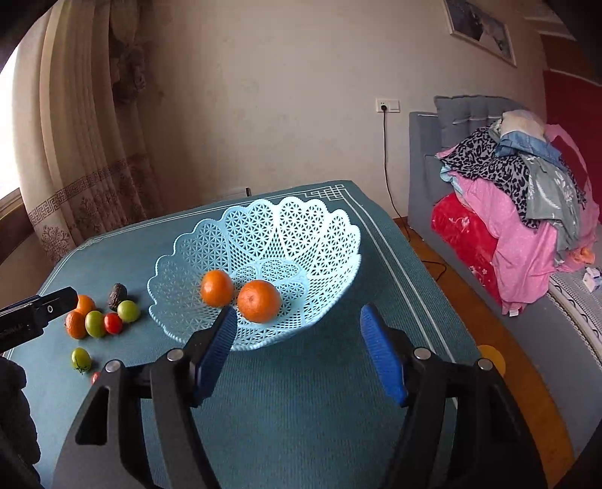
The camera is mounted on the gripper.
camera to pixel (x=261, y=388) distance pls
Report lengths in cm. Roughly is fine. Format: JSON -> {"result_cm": 16}
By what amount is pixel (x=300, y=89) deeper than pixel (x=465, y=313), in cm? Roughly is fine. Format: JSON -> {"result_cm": 21}
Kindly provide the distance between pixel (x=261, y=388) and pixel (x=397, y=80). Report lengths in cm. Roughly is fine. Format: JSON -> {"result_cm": 168}
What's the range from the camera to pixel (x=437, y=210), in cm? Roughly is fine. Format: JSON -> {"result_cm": 123}
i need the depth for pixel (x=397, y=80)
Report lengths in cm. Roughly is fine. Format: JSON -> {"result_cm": 112}
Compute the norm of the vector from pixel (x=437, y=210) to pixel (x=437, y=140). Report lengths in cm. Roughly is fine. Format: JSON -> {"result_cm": 50}
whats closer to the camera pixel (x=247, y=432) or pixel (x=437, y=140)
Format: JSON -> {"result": "pixel (x=247, y=432)"}
